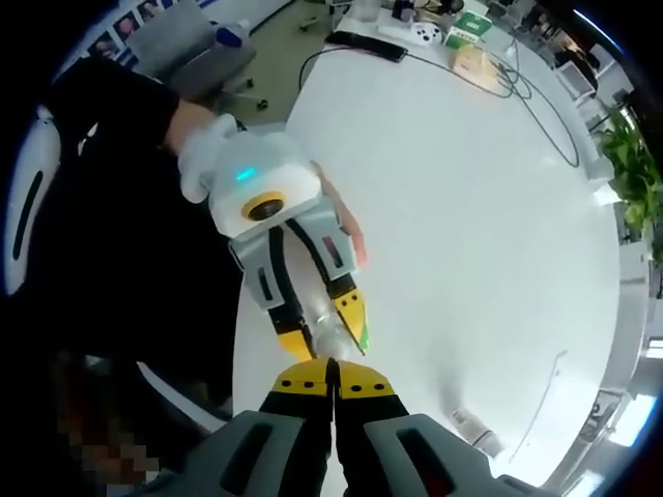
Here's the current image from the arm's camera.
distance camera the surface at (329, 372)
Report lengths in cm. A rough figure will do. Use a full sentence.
From the lens, the surface at (329, 372) is about 9 centimetres away.
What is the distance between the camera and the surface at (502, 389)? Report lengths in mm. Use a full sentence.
The depth of the surface at (502, 389) is 229 millimetres.
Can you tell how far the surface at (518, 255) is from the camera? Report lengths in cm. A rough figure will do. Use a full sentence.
From where the picture was taken, the surface at (518, 255) is about 26 centimetres away.
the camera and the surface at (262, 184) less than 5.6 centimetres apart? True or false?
false
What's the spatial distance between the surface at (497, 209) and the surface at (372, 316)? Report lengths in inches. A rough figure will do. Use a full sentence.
Taking depth into account, the surface at (497, 209) and the surface at (372, 316) are 9 inches apart.
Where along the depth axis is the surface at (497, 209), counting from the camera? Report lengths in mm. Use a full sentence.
The surface at (497, 209) sits 262 millimetres from the camera.
